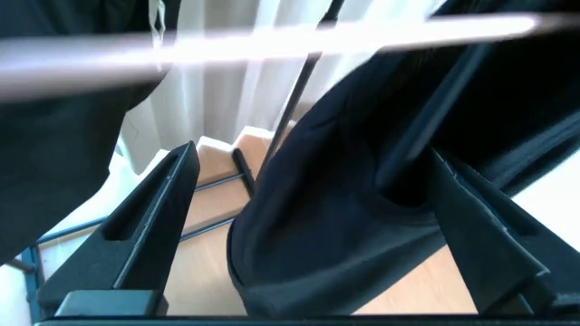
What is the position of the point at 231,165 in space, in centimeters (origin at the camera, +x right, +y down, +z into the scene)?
(-24.2, 0.8, 128.0)

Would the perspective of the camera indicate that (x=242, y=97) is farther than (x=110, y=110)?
Yes

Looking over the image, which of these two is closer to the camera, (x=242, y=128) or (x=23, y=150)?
(x=23, y=150)

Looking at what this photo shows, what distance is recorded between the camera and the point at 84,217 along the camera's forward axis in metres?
1.041

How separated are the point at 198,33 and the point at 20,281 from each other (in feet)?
3.293

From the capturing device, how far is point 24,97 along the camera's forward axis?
0.879ft

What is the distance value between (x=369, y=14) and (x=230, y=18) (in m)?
0.428

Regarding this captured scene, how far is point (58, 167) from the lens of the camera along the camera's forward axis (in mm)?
355

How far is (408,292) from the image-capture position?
1.199 metres

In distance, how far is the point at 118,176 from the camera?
114.5cm

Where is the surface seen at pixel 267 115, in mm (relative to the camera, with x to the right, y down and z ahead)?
(-82, -206, 1254)

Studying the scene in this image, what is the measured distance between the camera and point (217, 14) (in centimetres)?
69.4

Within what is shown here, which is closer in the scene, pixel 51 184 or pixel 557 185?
pixel 51 184

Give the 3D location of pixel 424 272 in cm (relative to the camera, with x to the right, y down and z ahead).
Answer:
(60.0, 47.5, 126.2)

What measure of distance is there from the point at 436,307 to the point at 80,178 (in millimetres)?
1329

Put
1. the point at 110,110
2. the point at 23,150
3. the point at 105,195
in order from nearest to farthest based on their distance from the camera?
the point at 23,150, the point at 110,110, the point at 105,195

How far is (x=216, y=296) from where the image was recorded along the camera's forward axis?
1010mm

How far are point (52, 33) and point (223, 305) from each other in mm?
964

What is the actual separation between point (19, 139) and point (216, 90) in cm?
70.3

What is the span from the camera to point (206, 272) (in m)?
1.042

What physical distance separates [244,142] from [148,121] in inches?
18.76

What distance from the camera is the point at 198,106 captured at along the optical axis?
1003 millimetres

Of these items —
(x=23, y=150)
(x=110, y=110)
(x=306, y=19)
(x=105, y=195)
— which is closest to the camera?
(x=23, y=150)
